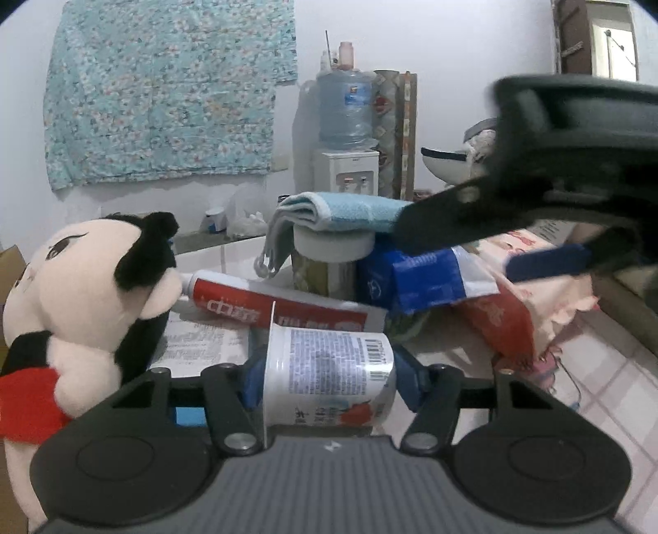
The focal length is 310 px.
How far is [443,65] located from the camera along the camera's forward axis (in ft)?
4.670

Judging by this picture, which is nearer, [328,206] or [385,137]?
[328,206]

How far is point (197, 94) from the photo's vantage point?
1.205m

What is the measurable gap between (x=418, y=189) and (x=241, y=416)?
1.723 metres

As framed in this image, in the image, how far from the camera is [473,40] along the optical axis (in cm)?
138.5

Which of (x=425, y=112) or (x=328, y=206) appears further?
(x=425, y=112)

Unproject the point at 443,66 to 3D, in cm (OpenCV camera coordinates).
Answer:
(65.5, -129.3, 142.8)

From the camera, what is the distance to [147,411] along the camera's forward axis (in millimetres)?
62

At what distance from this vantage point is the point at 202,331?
210 mm

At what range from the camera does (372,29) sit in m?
1.236

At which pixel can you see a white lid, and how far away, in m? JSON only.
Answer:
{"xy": [330, 254], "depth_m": 0.185}

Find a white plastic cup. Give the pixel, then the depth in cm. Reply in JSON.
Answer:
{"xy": [330, 376], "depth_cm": 11.6}

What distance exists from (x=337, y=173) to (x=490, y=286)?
119.4cm

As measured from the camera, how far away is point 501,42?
1.425m

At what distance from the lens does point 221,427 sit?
0.063 metres

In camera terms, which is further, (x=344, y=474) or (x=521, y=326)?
(x=521, y=326)

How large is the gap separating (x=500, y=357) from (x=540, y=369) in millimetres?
36

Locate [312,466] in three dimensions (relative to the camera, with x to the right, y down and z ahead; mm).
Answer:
(-5, 37, 52)

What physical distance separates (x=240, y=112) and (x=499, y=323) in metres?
1.524
